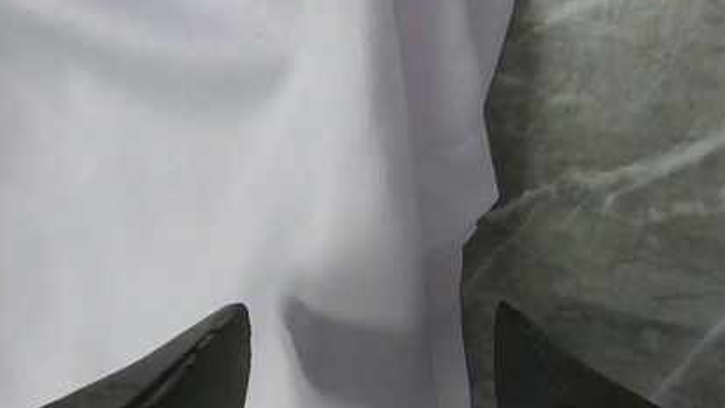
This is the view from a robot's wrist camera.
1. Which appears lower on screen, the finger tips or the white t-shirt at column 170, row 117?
the finger tips
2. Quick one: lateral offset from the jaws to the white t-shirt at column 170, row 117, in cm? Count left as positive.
4.8
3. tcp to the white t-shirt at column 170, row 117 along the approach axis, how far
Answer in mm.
45
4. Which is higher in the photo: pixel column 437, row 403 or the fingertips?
the fingertips
